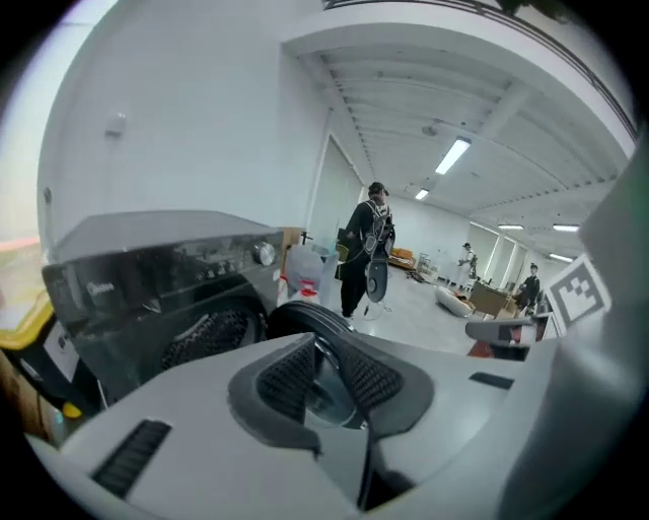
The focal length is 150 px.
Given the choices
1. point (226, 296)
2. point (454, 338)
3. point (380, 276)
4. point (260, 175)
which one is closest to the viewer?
point (226, 296)

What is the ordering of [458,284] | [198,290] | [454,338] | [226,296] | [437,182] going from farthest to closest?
[458,284], [437,182], [454,338], [226,296], [198,290]

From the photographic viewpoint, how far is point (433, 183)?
10.836ft

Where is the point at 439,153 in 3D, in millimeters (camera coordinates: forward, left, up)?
(2020, -2059, 1897)

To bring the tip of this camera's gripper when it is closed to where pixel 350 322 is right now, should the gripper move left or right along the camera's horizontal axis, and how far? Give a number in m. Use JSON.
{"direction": "right", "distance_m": 0.326}

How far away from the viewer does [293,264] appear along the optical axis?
5.782 feet

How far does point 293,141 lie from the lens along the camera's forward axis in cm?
129.6

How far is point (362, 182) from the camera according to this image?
179.94 inches

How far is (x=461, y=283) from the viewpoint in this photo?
4360mm

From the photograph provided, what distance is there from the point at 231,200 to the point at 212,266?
93.7cm

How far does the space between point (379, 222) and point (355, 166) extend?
2.83 meters

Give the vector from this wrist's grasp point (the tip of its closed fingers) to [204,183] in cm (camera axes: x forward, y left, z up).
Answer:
(64.2, 76.0, 53.3)

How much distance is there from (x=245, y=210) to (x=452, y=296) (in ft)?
13.12

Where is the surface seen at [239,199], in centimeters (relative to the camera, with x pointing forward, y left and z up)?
(104.3, 65.0, 46.3)

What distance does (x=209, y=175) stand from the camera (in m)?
0.76

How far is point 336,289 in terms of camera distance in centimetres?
272.8

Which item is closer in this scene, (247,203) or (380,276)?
(247,203)

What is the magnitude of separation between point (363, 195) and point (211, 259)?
214.03 inches

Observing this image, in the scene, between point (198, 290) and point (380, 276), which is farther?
point (380, 276)

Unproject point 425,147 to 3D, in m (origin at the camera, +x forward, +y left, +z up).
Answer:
(2.043, -1.778, 1.977)

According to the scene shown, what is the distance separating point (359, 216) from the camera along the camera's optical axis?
1.46m

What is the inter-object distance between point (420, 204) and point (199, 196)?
618.3 cm

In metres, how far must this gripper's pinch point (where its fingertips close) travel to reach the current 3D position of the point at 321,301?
1.90

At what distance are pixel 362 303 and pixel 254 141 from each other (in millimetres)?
2515

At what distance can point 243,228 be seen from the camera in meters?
0.40

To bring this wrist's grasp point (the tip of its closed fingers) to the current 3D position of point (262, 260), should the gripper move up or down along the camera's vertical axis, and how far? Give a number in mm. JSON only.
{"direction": "up", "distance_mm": 51}

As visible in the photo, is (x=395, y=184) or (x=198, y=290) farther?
(x=395, y=184)
